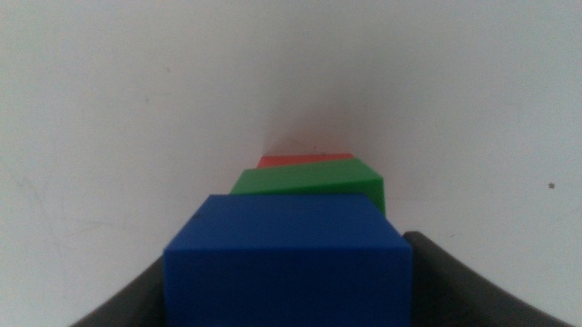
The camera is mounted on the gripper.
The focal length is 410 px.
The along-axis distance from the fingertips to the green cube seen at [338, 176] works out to 4.0 cm.
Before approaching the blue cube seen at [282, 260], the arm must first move 0.6 cm left and 1.9 cm up.
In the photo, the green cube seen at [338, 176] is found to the right of the gripper.
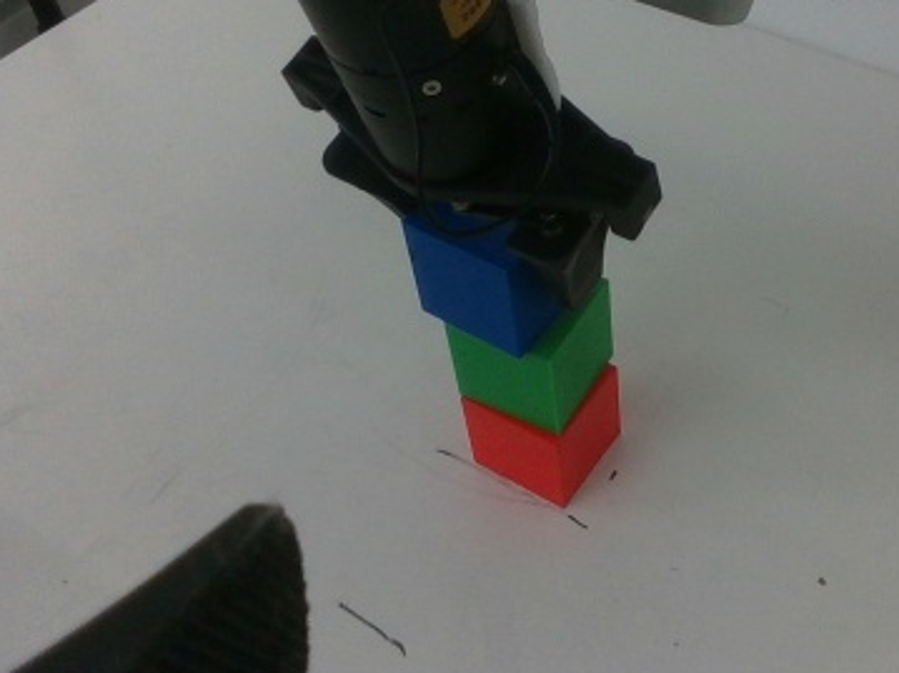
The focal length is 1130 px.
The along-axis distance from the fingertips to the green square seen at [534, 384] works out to 31.4 cm.
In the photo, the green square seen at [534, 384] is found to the left of the gripper.
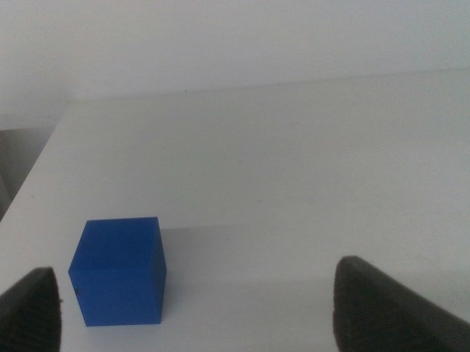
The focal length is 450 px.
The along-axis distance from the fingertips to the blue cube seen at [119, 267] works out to 11.7 cm.
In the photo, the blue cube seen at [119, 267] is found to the left of the gripper.
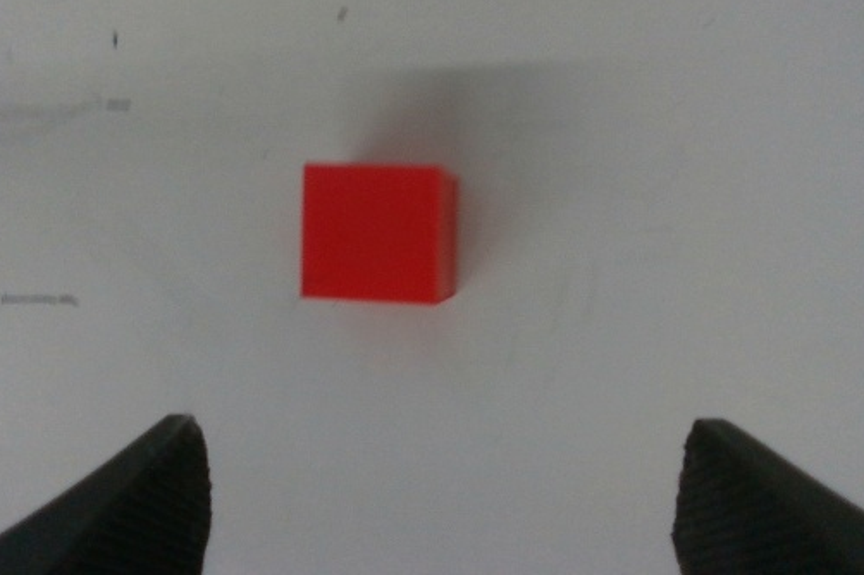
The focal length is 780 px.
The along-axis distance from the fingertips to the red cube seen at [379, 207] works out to 15.0 cm.
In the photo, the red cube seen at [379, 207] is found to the left of the gripper.
